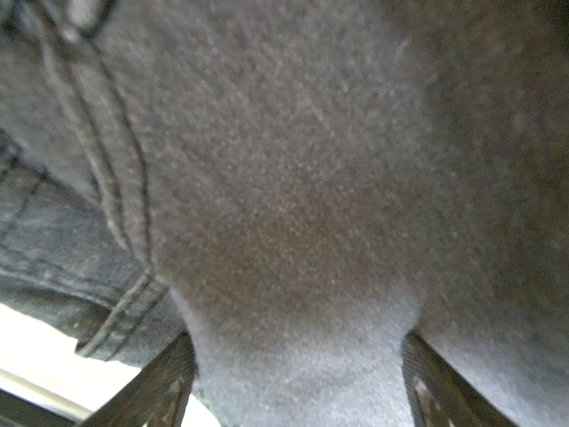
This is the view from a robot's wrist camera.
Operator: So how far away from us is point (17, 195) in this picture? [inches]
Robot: 3.0 inches.
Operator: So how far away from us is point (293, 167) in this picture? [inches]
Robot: 3.0 inches.
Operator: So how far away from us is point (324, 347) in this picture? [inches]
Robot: 3.8 inches.
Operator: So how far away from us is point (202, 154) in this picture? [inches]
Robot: 2.9 inches.
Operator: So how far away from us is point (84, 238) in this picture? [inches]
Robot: 3.5 inches.
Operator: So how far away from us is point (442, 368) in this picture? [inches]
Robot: 2.7 inches.
